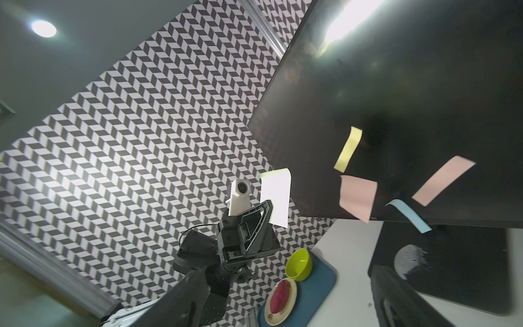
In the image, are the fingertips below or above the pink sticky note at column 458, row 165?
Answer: In the image, the fingertips are below the pink sticky note at column 458, row 165.
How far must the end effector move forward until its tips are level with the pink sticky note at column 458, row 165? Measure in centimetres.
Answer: Close to 13.0 cm.
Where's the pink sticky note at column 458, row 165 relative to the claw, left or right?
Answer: Right, judging by the image.
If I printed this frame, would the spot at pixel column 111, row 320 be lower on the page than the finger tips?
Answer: Yes.
